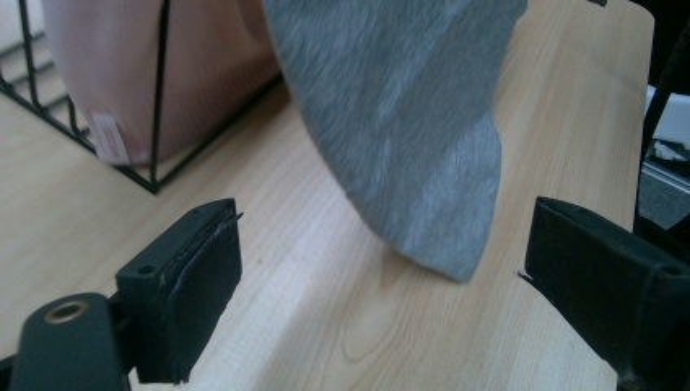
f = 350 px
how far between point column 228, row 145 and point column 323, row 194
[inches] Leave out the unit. 2.7
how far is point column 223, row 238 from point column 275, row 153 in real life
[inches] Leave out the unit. 5.8
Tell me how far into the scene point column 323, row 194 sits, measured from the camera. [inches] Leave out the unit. 8.6
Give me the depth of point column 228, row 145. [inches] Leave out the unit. 8.9
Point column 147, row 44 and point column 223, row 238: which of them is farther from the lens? point column 147, row 44
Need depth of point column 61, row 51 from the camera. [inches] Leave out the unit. 5.8
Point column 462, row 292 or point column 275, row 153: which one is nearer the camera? point column 462, row 292
